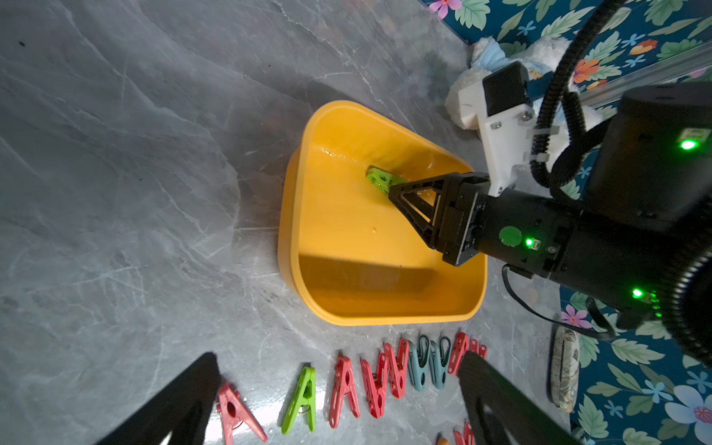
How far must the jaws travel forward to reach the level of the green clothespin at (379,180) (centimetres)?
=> ~19.8 centimetres.
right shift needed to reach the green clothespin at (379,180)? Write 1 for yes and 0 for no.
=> 1
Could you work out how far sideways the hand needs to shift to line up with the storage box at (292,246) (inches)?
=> Left by 1.3 inches.
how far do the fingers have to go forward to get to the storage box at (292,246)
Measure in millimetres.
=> ~69 millimetres.
